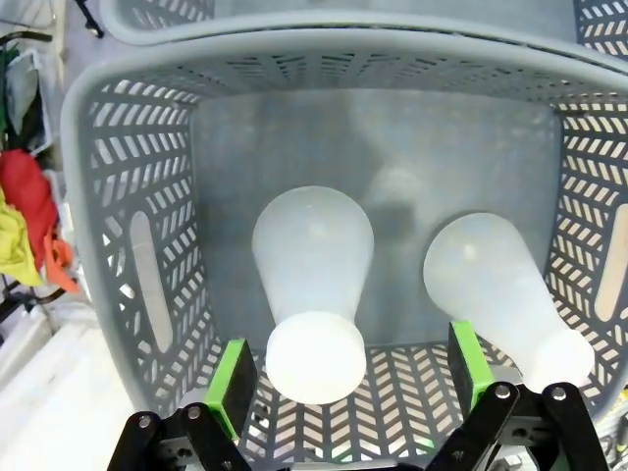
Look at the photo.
- Estimate depth: pixel <255, 189>. [cm] A rough figure will do. Return JSON.
- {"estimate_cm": 24}
- Is pixel <535, 287> or pixel <440, 139> the nearer one? Return JSON.
- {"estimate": "pixel <535, 287>"}
- Tell me the distance from the camera to pixel <318, 238>. [cm] A rough figure will do. Return JSON.
- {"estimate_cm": 20}
